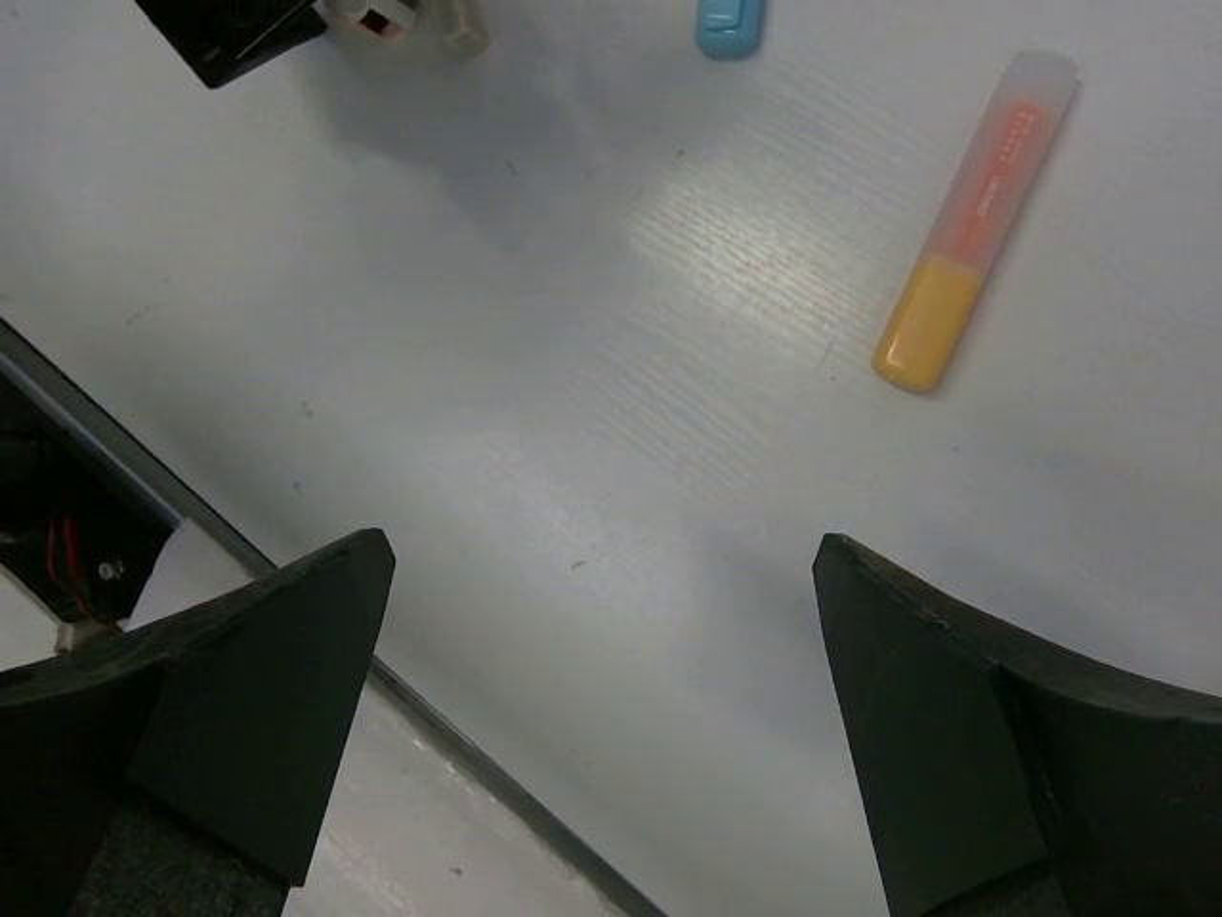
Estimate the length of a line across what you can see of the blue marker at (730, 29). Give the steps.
True size ≈ 2.4 cm
Edge pixels: (697, 29), (760, 29)
Size in pixels = 760 - 697 = 63 px
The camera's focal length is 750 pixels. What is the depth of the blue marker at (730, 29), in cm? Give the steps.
Depth = focal length × true size / size in pixels = 750 × 2.4 / 63 = 28.6 cm
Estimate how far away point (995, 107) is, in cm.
25.4
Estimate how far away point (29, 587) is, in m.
0.45
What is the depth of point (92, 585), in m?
0.43
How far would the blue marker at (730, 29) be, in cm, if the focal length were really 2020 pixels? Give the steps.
Depth = focal length × true size / size in pixels = 2020 × 2.4 / 63 = 77.0 cm
